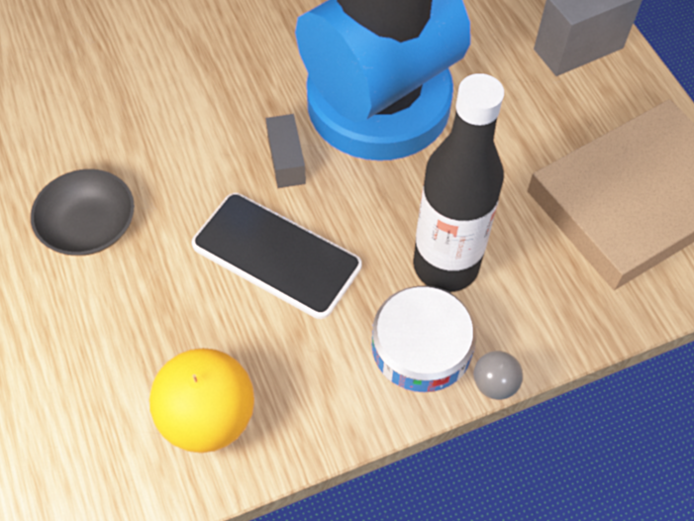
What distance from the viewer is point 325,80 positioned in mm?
844

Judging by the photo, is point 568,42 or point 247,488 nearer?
point 247,488

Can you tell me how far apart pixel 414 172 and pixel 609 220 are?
0.18 metres

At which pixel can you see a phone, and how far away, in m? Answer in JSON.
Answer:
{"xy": [277, 255], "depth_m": 0.821}

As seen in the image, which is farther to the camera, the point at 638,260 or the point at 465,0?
the point at 465,0

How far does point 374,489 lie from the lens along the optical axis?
168.3 cm

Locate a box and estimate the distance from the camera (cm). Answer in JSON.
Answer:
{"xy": [587, 22], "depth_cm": 88.4}

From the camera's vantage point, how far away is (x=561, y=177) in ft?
2.75

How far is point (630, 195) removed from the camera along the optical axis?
32.68 inches

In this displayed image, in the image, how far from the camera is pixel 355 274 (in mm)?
815

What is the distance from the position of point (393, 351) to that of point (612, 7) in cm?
40.5

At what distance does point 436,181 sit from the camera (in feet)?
2.28

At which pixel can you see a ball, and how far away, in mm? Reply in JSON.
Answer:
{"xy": [498, 374], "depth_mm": 733}

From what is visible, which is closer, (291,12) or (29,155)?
(29,155)

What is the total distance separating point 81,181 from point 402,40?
31.5cm

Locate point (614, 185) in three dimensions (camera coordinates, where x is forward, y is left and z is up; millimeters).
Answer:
(835, -240, 67)

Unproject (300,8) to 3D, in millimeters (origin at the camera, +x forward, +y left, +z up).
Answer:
(982, 49, 265)

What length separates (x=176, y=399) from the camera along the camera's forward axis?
686mm

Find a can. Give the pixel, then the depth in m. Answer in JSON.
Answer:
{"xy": [423, 339], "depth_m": 0.752}

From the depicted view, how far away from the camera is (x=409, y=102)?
34.04 inches

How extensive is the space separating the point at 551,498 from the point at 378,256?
1.01 m
